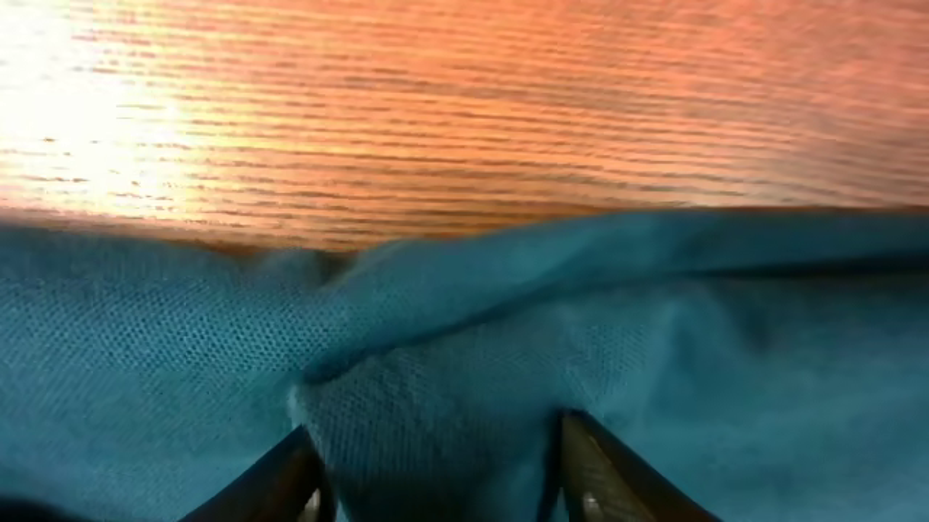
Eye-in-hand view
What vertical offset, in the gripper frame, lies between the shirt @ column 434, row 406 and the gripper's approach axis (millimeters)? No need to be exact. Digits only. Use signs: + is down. -9
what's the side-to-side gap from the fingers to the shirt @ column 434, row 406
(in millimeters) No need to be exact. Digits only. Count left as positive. 5
